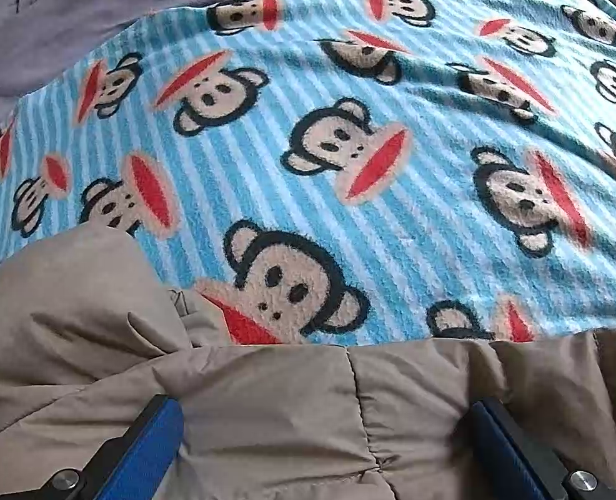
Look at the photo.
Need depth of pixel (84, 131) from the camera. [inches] 10.7
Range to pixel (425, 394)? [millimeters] 119
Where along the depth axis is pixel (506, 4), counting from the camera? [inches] 12.2
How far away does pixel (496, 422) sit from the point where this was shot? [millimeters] 93
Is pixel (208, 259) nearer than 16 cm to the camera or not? no
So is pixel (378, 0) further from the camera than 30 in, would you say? no
